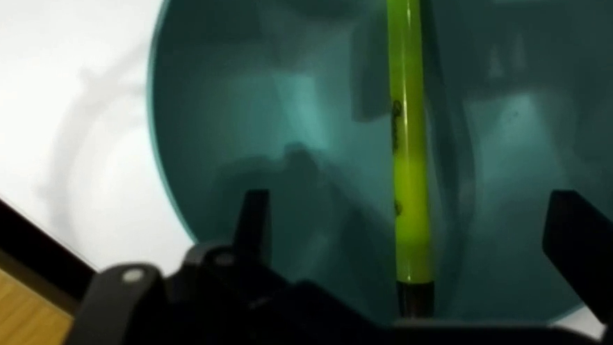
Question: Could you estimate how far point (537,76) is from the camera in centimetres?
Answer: 20.4cm

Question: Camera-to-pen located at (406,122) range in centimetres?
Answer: 18.7cm

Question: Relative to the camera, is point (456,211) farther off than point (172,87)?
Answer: Yes

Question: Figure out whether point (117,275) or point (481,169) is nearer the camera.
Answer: Point (117,275)

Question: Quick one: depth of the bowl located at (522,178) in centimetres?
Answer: 21.1cm

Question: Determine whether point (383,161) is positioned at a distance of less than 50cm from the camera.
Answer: Yes

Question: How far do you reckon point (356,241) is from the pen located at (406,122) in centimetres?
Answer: 6.1cm

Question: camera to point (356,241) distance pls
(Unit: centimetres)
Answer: 22.2cm

